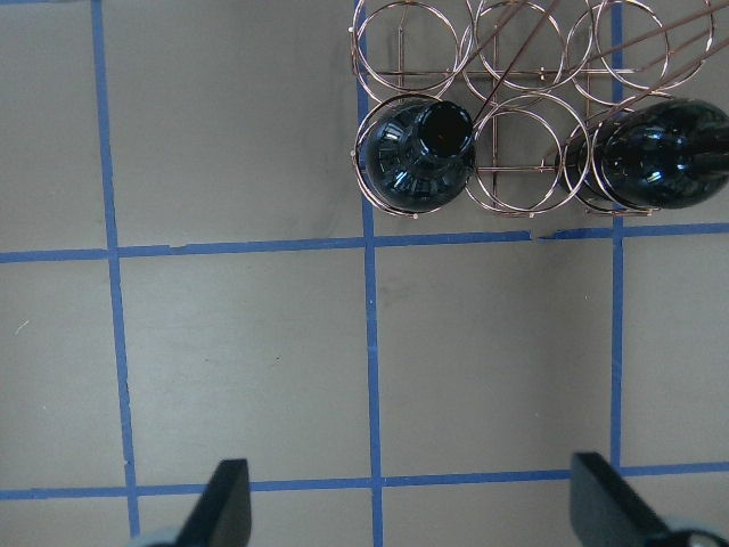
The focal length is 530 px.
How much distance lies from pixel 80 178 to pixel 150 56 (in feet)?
0.432

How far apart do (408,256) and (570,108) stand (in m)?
0.190

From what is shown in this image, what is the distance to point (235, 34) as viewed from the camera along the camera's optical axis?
0.482m

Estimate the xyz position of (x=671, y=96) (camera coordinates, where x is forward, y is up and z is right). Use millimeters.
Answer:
(480, 159, 275)

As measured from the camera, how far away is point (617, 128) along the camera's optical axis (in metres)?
0.372

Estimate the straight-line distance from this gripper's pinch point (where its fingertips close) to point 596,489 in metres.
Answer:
0.054

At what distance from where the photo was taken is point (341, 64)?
0.485 metres

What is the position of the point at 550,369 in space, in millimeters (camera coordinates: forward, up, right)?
(514, -97, 175)

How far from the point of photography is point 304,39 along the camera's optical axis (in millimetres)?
482

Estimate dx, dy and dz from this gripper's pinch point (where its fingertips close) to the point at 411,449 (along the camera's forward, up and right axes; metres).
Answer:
(0.361, -0.118, 0.029)

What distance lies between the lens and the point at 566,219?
1.637ft

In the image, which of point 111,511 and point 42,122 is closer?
point 42,122

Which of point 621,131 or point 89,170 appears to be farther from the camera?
point 89,170

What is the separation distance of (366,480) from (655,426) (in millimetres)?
292

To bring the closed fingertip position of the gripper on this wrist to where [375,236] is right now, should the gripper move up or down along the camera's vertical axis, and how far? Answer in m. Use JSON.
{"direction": "up", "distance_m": 0.092}

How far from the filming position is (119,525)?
52.8 cm

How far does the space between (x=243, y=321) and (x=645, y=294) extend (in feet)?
1.275

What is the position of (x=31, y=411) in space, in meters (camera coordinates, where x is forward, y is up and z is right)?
(0.516, -0.140, -0.335)

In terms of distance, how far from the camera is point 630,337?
511 mm

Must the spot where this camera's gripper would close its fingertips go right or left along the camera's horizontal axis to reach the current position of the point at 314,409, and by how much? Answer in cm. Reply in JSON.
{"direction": "left", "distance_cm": 6.6}

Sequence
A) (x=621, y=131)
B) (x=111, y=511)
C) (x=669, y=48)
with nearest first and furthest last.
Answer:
(x=621, y=131) < (x=669, y=48) < (x=111, y=511)

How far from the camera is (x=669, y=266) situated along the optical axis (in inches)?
19.84

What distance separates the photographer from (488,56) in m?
0.485

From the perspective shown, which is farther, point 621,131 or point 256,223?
point 256,223

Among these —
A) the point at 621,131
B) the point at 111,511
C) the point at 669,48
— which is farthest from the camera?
the point at 111,511

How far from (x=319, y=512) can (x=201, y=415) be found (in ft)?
0.502

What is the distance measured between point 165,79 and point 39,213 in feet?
0.576
